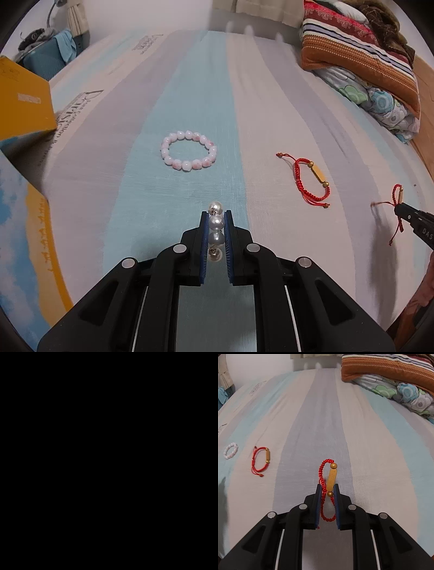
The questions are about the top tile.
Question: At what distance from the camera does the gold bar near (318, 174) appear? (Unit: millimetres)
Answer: 210 mm

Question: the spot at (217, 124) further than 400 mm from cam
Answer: nope

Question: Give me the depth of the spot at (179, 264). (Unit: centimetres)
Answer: 6.8 cm

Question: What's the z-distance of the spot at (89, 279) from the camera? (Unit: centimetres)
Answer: 11.1 cm

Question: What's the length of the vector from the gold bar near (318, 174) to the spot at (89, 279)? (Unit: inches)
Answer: 12.5 in

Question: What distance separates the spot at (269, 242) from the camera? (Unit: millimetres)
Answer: 158 mm

